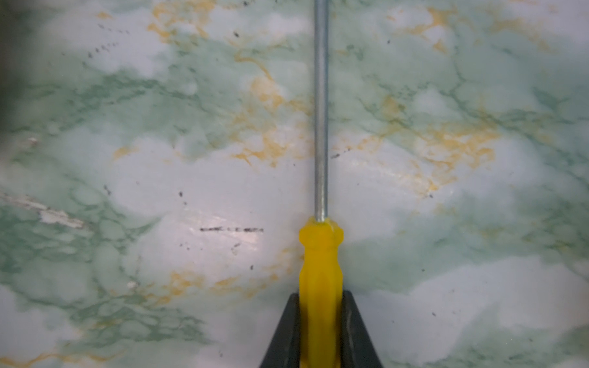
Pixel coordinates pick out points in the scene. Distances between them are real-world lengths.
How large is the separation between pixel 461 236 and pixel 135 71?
14.9cm

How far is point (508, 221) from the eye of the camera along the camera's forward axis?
0.085 m

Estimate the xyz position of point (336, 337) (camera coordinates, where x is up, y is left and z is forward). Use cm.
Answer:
(-5.2, -1.5, 7.8)

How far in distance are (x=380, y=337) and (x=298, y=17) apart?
0.429ft

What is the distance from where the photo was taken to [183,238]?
0.322ft

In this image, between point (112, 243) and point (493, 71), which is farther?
point (112, 243)

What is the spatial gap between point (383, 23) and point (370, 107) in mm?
31

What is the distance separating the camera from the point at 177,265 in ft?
0.327

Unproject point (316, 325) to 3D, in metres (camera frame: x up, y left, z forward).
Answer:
(-0.047, -0.008, 0.078)

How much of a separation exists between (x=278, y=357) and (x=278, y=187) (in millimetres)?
53

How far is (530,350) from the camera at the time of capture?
9.0 centimetres

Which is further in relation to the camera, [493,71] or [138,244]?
[138,244]

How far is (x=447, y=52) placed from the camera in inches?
3.18

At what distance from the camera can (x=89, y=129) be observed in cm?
9.7

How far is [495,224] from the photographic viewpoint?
8.6 cm

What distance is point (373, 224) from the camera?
9.0cm

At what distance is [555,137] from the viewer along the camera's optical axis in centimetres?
8.0

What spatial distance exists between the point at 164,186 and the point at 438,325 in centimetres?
13.1

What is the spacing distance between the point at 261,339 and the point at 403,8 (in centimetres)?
14.3

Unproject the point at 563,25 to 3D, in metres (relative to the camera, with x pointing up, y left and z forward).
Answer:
(0.059, -0.106, 0.076)
